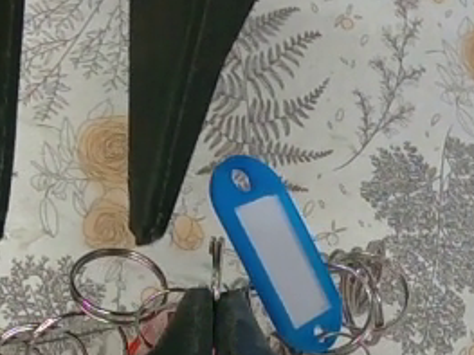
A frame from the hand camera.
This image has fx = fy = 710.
Operator: What distance is the blue-tagged key from the camera at? A rough figure will do.
Robot: I'd estimate 16 cm.
Operator: What is the longest dimension of the blue-tagged key? A rough figure will do.
Robot: About 5 cm, I think.
